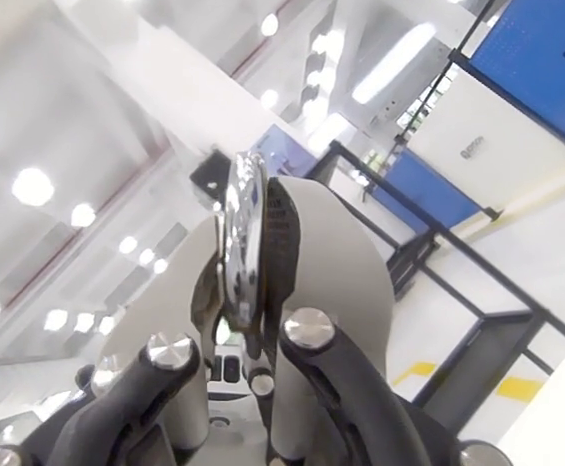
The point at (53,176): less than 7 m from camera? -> Yes
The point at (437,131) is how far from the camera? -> 3.72 m
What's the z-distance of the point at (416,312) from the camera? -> 3.80 m
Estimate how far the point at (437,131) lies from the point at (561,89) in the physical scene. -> 1.05 m
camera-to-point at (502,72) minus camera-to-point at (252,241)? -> 2.79 m
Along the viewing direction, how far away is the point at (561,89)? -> 2.75 m
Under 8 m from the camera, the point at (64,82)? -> Yes
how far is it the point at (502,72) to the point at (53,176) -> 3.85 m
